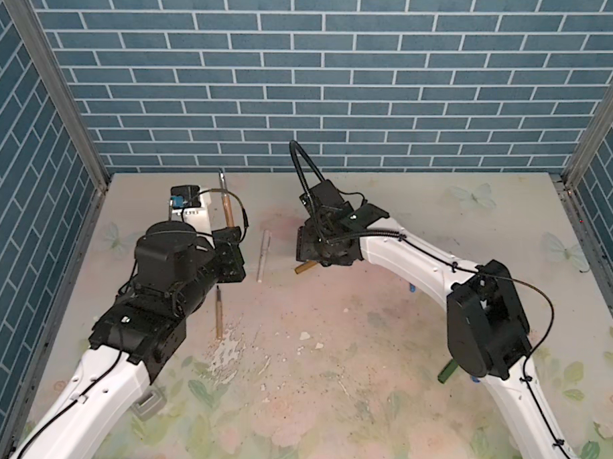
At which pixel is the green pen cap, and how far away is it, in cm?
(445, 373), 91.1 cm
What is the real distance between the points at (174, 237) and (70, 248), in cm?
70.5
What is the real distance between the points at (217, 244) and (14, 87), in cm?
58.1
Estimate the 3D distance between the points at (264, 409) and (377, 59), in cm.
71.7
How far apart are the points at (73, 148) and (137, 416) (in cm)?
64.4
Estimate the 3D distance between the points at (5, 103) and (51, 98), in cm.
16.5
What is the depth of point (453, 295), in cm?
60.2
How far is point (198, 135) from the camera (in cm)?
117.7
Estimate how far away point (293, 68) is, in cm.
103.8
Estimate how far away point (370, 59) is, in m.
1.017
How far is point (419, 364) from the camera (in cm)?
92.9
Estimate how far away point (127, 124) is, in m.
1.154
